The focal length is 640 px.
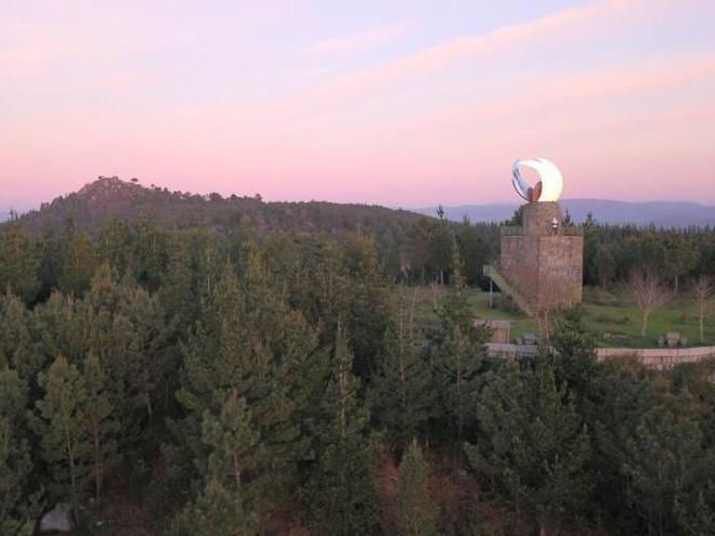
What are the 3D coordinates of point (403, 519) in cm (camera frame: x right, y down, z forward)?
(98, 537, 1367)

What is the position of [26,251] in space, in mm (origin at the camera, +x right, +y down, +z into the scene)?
(-14501, -710, 27280)

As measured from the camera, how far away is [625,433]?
603 inches

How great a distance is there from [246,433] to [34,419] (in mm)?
5625

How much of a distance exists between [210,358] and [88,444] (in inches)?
155

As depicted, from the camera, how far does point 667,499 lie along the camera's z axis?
14474mm

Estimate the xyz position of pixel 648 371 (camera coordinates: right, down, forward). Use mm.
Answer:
(8630, 3093, 19357)

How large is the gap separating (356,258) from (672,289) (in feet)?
61.2

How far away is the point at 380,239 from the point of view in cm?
6314

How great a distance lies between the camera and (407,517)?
44.7 ft

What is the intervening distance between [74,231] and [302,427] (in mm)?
23409

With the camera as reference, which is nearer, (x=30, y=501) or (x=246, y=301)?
(x=30, y=501)

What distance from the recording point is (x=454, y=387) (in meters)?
18.4

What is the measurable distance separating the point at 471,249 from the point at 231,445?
29.5 metres

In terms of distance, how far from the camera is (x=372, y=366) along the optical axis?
2111 cm

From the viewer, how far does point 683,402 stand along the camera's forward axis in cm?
1679

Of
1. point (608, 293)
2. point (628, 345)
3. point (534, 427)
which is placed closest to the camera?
point (534, 427)

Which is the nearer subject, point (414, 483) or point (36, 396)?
point (414, 483)

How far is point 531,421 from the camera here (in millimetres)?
16036

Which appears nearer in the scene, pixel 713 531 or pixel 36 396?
pixel 713 531

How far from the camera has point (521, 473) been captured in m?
15.9

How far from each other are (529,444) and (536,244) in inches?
579

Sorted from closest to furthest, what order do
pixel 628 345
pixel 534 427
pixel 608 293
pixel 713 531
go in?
pixel 713 531, pixel 534 427, pixel 628 345, pixel 608 293
